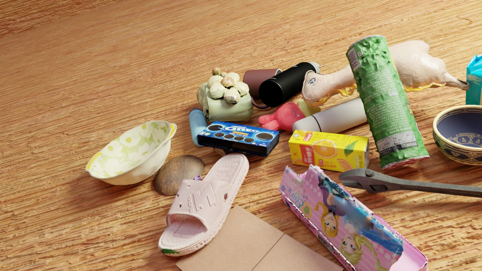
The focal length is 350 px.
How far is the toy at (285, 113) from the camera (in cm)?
74.3
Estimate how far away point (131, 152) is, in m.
0.710
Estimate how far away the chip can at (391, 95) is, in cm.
58.3
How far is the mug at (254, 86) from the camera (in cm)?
84.5
